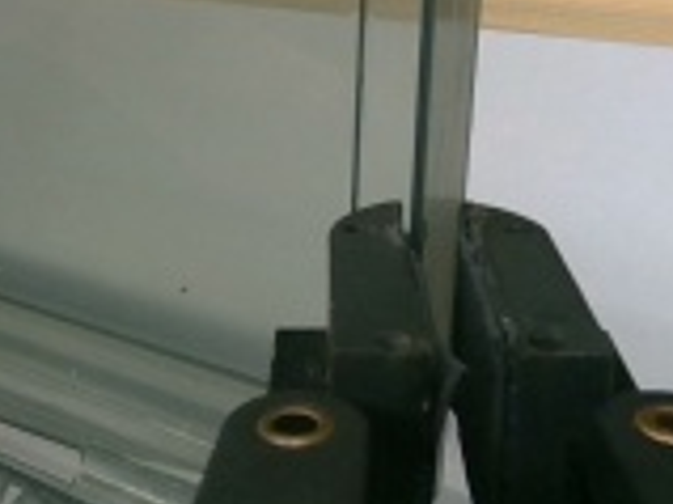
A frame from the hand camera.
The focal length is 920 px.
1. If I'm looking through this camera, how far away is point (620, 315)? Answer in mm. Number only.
161
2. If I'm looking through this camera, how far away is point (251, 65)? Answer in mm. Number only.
131
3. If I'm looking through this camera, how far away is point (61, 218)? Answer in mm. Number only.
164
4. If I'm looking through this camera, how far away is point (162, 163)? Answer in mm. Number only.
148
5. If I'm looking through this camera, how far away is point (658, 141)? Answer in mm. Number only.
182
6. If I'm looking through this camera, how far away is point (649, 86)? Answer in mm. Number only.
191
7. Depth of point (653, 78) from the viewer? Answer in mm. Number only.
192
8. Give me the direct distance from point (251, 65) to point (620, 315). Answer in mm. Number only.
79
